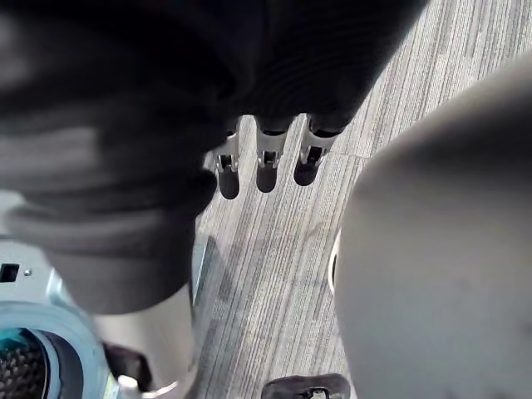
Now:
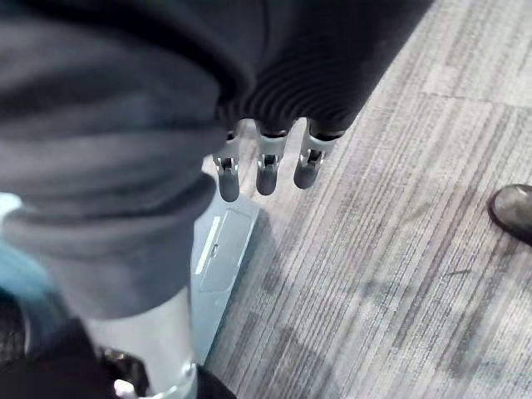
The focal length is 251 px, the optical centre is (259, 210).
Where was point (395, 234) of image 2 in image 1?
[304, 245]
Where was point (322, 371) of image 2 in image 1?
[271, 348]
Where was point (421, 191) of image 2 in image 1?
[315, 214]
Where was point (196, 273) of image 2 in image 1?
hidden
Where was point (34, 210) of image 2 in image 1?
on the gripper
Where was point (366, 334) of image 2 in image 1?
[295, 315]
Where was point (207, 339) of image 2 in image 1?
hidden
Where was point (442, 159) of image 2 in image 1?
[325, 192]
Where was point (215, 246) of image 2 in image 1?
hidden
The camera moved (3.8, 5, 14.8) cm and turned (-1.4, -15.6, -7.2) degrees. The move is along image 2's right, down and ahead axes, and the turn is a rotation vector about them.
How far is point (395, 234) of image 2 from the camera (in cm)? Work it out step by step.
Same point in image 1: (304, 245)
Lens distortion: small
With the camera's turn undone = (304, 245) rotated by (1.4, 15.6, 7.2) degrees = (375, 252)
Shift in x = 375 − 395 = -20 px
Pixels from centre = 375 − 259 = 116 px
Depth = (focal length × move right − pixels from centre × move ahead) / shift = (251 × 3.8 − 116 × 14.8) / (-20) = (953.8 − 1716.8) / (-20) = -763 / (-20) = 38.1 cm
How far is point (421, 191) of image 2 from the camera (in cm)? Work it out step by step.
Same point in image 1: (315, 214)
Lens distortion: small
With the camera's turn undone = (315, 214) rotated by (1.4, 15.6, 7.2) degrees = (393, 220)
Shift in y = 220 − 191 = 29 px
Pixels from centre = 220 − 210 = 10 px
Depth = (focal length × move down − pixels from centre × move ahead) / shift = (251 × 5 − 10 × 14.8) / 29 = (1255 − 148) / 29 = 1107 / 29 = 38.2 cm
